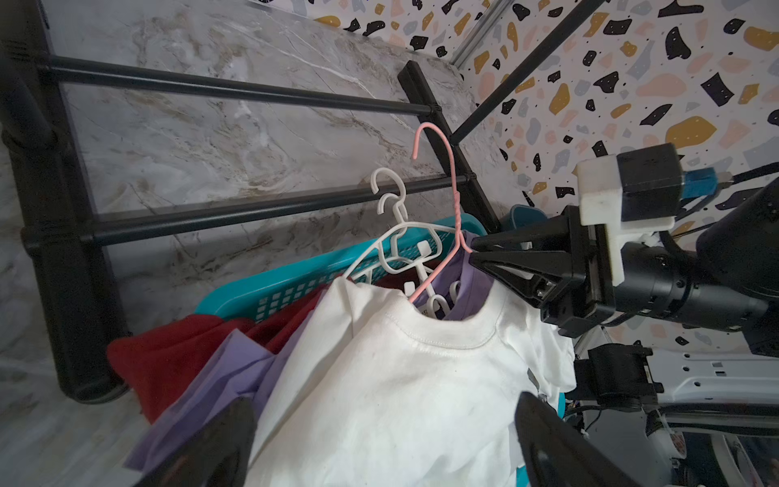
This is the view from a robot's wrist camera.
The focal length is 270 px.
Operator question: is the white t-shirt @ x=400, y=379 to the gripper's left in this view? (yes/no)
No
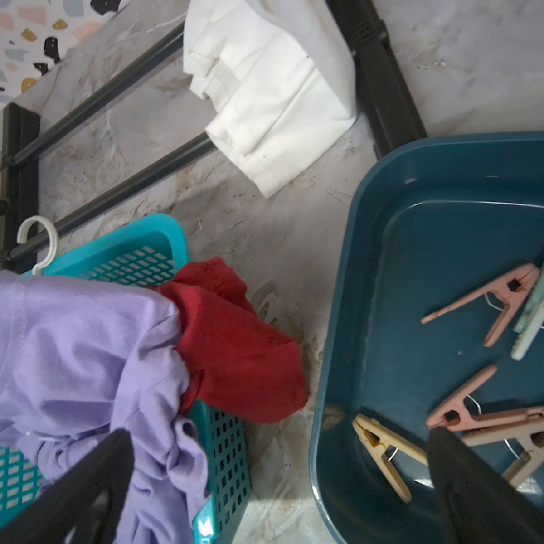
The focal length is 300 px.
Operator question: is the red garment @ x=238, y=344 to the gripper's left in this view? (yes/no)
Yes
